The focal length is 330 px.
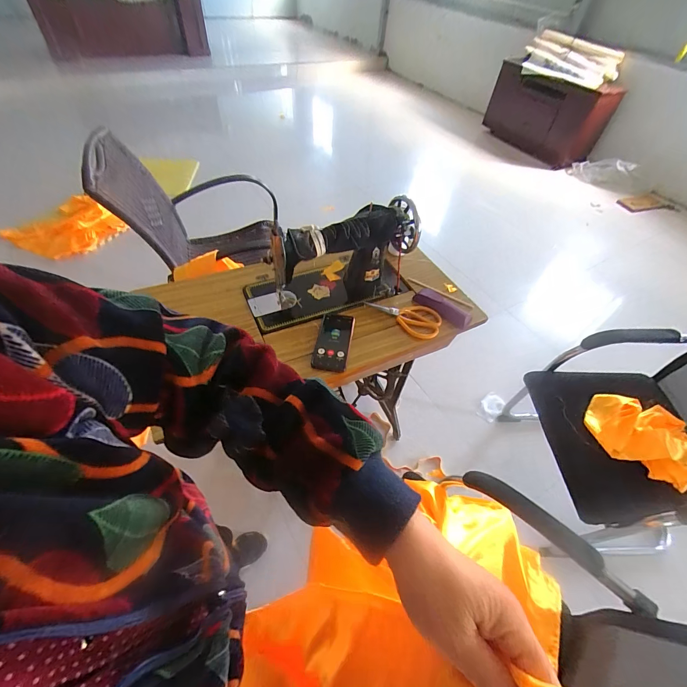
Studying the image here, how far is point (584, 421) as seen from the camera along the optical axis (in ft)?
3.390

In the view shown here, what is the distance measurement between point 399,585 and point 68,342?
0.830 feet

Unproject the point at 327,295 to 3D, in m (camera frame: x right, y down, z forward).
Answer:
(-0.041, -0.124, 0.852)

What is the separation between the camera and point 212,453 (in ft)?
4.116

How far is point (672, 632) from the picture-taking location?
1.718ft

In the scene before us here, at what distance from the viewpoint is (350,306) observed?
0.835 m

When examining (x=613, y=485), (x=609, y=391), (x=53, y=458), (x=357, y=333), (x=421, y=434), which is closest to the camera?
(x=53, y=458)

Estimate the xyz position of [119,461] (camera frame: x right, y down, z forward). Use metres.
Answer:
(-0.136, 0.072, 0.202)

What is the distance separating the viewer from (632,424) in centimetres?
97.2

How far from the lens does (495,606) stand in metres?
0.198

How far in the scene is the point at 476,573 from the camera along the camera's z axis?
213 millimetres

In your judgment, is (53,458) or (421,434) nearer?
(53,458)

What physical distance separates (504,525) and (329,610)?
526 millimetres

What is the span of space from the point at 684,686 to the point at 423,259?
3.032 feet

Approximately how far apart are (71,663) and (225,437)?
0.453ft

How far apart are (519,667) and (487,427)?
1.350m

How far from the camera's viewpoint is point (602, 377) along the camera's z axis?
1.107 m

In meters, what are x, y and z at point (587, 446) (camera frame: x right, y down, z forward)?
(0.736, 0.310, 1.001)

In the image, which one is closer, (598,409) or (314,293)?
(314,293)

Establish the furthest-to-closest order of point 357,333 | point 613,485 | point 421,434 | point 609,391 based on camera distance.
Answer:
point 421,434 → point 609,391 → point 613,485 → point 357,333

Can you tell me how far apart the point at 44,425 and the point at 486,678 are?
0.922ft

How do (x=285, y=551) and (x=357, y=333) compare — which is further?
(x=285, y=551)

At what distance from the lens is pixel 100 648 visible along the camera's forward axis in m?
0.174
